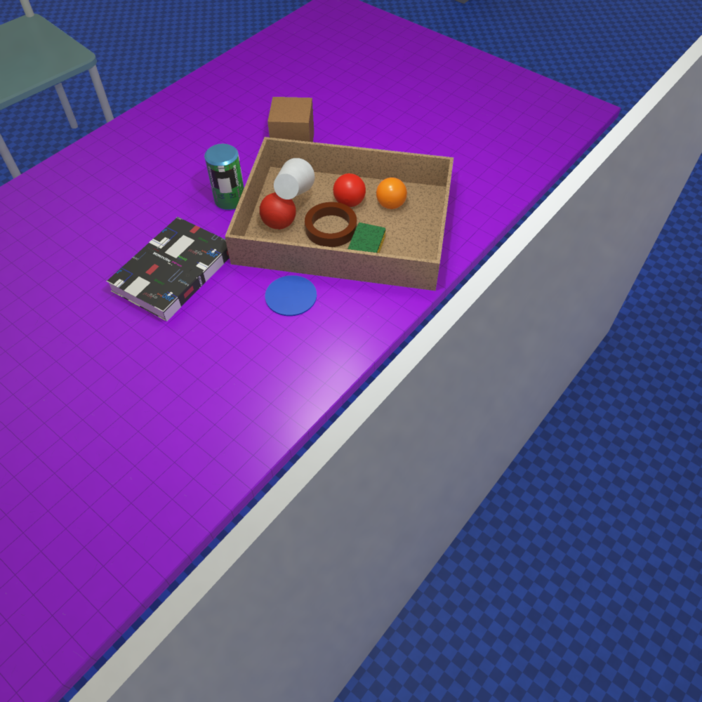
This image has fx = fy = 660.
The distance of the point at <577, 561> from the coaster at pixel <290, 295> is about 3 feet.
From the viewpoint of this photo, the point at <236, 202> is 4 feet away.
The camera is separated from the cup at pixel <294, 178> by 4 feet.
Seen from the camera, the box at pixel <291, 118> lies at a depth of 5 feet.
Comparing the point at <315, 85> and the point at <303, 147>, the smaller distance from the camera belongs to the point at <303, 147>.
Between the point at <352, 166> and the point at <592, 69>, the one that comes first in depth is the point at <352, 166>.
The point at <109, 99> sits 9 feet from the camera.
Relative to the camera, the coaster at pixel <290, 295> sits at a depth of 4 feet.
